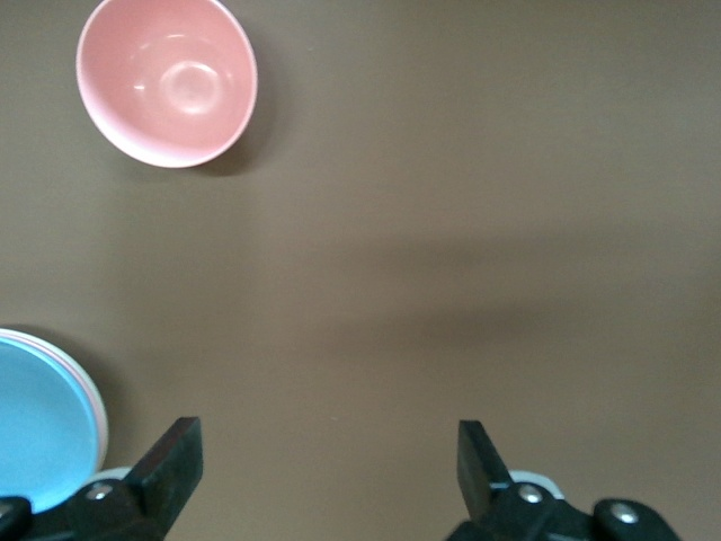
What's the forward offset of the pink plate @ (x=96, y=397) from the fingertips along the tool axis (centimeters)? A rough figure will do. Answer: 24 cm
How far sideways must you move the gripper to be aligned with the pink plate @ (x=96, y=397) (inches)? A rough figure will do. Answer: left by 10 in
